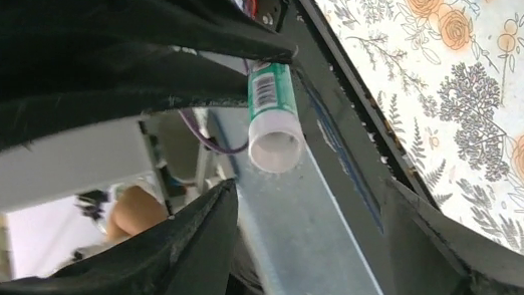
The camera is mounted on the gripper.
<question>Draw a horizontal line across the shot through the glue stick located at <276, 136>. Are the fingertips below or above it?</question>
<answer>Below.</answer>
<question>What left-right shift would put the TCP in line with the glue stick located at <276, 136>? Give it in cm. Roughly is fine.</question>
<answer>Left: 1 cm.</answer>
